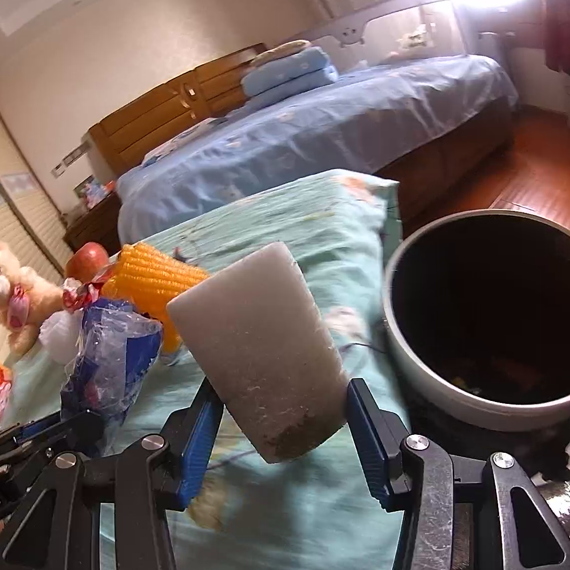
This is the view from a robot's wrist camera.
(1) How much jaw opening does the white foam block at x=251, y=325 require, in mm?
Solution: Around 45 mm, I'd say.
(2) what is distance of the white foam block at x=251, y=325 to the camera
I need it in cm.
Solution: It's 10 cm away.
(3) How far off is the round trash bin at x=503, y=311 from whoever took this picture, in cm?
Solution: Roughly 27 cm.
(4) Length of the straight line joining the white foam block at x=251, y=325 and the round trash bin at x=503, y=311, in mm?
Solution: Around 297 mm, point to point.
